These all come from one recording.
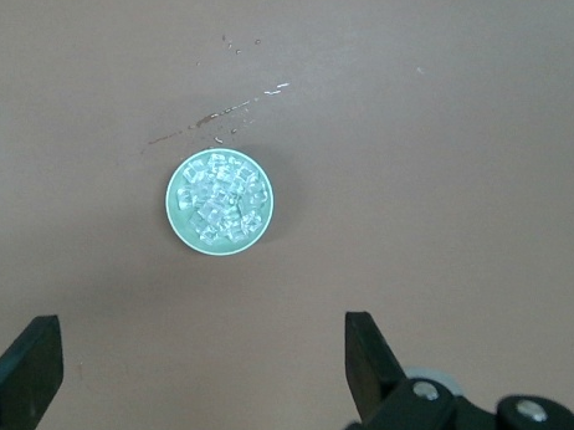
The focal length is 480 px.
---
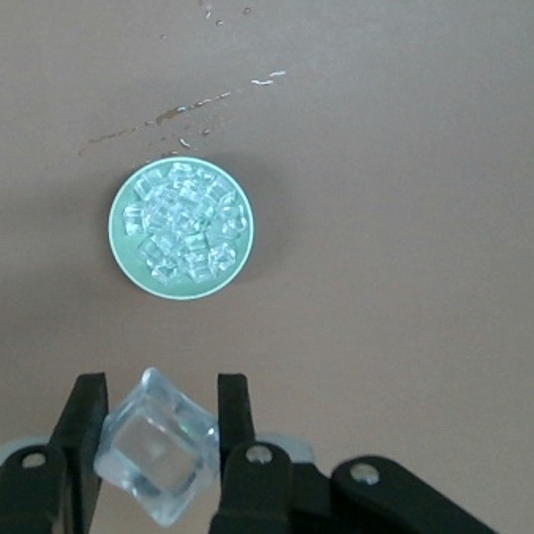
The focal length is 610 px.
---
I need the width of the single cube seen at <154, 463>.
about 3cm
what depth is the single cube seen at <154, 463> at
about 15cm
